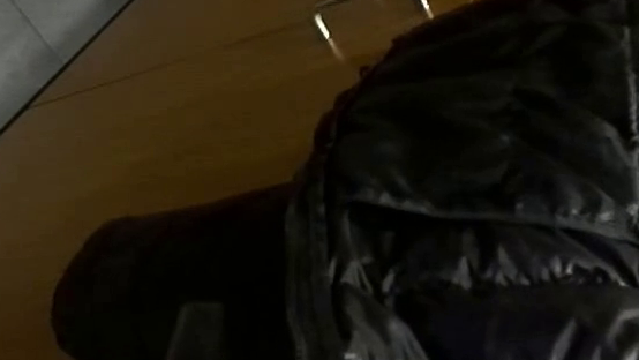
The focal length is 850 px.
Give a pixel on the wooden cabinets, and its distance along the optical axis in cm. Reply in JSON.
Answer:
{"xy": [182, 120], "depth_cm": 75.7}

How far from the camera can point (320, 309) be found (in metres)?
0.278

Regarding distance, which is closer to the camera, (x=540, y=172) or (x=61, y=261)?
(x=540, y=172)

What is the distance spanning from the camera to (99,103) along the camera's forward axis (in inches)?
36.64

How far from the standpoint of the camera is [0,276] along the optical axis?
2.271 feet

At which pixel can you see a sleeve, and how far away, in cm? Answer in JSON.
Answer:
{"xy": [182, 283], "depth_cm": 40.6}

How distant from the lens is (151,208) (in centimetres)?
64.7

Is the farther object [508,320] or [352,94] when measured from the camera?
[352,94]

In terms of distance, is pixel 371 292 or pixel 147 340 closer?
pixel 371 292

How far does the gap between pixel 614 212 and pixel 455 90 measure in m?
0.109

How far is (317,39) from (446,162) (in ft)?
1.352

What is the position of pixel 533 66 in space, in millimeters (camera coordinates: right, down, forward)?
(97, -51, 394)

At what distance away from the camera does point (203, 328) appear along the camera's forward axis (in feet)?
0.462

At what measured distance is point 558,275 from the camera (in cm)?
28.9

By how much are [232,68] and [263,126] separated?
0.502 feet

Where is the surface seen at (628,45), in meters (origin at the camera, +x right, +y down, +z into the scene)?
(0.136, -0.059, 0.383)

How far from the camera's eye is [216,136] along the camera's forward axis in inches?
27.09

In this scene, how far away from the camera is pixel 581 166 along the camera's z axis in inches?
12.67

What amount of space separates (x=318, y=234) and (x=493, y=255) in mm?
65
